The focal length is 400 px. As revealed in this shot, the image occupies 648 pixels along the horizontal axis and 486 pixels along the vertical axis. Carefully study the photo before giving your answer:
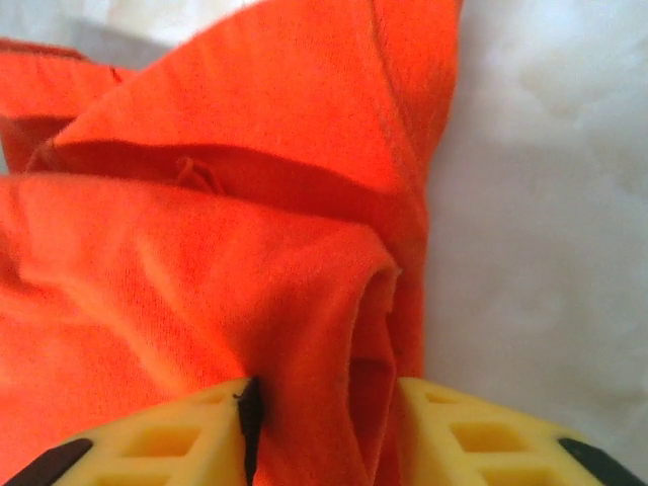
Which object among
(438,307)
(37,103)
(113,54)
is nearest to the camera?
(438,307)

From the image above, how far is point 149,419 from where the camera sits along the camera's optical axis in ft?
0.233

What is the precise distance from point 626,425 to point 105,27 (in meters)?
0.225

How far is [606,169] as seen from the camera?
97 mm

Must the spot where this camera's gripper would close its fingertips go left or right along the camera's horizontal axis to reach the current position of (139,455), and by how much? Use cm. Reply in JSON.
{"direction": "left", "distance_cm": 3.1}

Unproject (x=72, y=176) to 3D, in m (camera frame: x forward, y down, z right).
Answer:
(0.112, -0.020, -0.071)

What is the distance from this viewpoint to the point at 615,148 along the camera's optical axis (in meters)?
0.096

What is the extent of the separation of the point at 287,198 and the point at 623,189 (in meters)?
0.084

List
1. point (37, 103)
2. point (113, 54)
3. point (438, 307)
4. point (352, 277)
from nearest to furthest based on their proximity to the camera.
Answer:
point (352, 277), point (438, 307), point (37, 103), point (113, 54)

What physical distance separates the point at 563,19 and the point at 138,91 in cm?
11.7

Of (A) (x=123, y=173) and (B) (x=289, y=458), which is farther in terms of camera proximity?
(A) (x=123, y=173)

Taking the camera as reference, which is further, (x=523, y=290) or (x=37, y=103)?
(x=37, y=103)

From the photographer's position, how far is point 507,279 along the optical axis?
103mm

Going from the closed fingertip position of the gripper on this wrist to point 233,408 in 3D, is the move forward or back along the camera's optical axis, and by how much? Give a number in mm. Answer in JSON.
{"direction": "back", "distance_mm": 18}

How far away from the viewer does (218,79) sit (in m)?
0.108

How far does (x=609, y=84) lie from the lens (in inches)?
3.85

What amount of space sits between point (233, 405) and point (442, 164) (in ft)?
0.269

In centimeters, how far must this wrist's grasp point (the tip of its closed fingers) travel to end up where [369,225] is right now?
4.4

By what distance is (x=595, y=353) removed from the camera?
0.095 meters

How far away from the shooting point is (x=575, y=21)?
10.2 centimetres

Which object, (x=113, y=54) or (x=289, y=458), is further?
(x=113, y=54)

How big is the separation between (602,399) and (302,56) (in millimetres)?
111

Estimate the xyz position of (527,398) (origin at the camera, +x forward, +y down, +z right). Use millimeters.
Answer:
(100, 38, 51)

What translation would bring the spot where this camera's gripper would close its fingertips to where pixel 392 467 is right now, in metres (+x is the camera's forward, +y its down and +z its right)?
(0.008, 0.021, 0.017)

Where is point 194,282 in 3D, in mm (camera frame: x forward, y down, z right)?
(92, 8, -30)

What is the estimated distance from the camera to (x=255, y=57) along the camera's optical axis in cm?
10.4

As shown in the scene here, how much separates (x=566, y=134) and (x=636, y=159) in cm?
1.6
